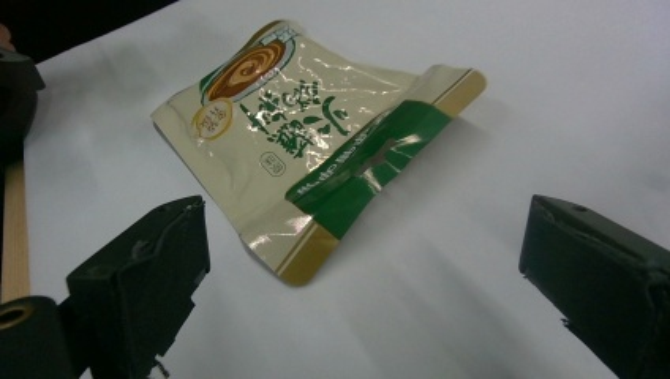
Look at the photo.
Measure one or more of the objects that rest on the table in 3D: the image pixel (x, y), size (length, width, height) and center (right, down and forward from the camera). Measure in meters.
1. beige green snack packet: [293, 138], [0.159, 0.128, 0.027], [-0.024, -0.046, 0.191] m

